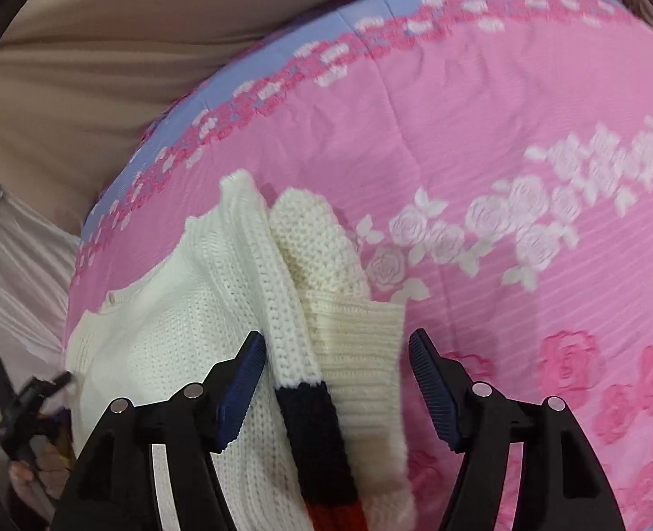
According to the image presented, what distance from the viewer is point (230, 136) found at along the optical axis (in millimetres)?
274

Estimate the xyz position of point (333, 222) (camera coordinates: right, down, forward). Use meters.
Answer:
(0.003, -0.022, 0.144)

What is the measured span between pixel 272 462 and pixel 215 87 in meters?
0.508

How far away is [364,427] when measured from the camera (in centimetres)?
9.6

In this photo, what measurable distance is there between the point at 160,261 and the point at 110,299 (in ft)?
0.415

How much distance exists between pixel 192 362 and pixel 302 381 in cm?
10.5

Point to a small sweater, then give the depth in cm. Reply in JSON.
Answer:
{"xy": [168, 324], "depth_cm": 18.5}

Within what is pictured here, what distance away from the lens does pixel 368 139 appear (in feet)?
0.583

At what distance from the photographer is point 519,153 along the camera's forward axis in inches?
4.78

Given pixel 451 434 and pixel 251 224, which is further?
pixel 251 224

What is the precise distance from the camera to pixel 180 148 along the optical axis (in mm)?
346

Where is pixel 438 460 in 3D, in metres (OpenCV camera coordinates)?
(0.052, 0.093, 0.098)

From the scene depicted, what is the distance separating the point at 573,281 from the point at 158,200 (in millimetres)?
427

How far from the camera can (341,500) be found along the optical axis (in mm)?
72

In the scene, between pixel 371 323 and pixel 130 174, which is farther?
pixel 130 174

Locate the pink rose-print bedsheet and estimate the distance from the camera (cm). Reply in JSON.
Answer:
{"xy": [491, 125], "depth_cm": 13.6}

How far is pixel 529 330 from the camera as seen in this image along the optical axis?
0.099m

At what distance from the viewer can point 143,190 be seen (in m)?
0.371

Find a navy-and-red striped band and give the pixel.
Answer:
(314, 431)

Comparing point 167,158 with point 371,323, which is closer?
point 371,323
